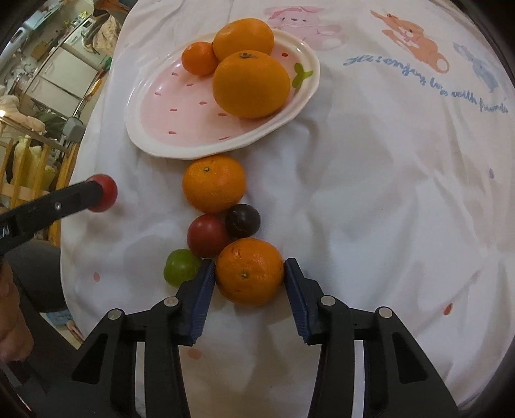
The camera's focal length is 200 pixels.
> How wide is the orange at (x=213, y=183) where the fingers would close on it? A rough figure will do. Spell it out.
Forty-four millimetres.
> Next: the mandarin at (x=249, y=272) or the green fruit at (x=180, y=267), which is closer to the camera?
The mandarin.
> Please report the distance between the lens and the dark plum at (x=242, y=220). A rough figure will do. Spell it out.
One hundred twenty-eight millimetres.
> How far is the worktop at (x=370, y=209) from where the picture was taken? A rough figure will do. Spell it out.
One hundred eleven millimetres.
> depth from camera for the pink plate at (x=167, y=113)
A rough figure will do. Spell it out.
One hundred seventy-nine millimetres.
